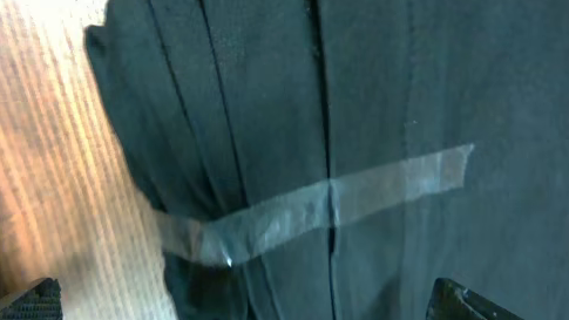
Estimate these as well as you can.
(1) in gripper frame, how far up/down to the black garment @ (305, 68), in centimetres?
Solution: 4.2 cm up
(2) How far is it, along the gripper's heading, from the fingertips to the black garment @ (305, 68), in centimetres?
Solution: 7.1 cm
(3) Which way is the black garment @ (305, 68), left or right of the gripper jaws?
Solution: Right
